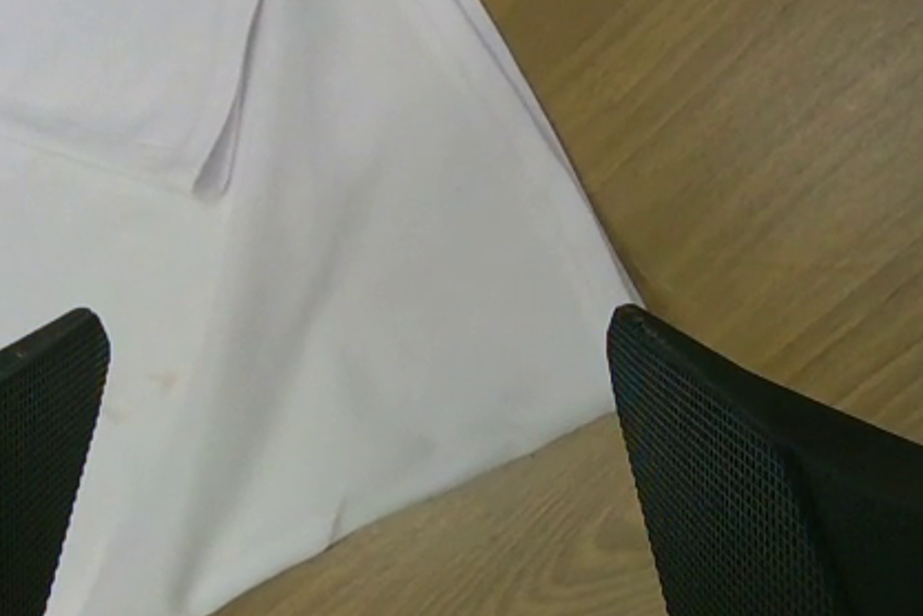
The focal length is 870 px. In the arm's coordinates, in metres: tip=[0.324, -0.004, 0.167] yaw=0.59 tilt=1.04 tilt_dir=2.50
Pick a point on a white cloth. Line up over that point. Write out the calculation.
White cloth: at (195, 94)
Going straight down, the gripper lands at: (601, 306)
Error right in the picture: about -0.165 m
Error up in the picture: about 0.089 m
Picture right, in the arm's axes = (cos(yaw), sin(yaw)) = (cos(0.59), sin(0.59)) = (0.831, 0.556)
Picture up, in the arm's axes = (-sin(yaw), cos(yaw)) = (-0.556, 0.831)
Move = error right * picture right + error up * picture up = -0.165 * (0.831, 0.556) + 0.089 * (-0.556, 0.831) = (-0.187, -0.018) m
New position = tip + move = (0.324, -0.004) + (-0.187, -0.018) = (0.137, -0.022) m
Length of the move = sqrt((-0.187)^2 + (-0.018)^2) = 0.188 m
Lined up to begin with (within 0.02 m)? 0.188 >= 0.02, so no
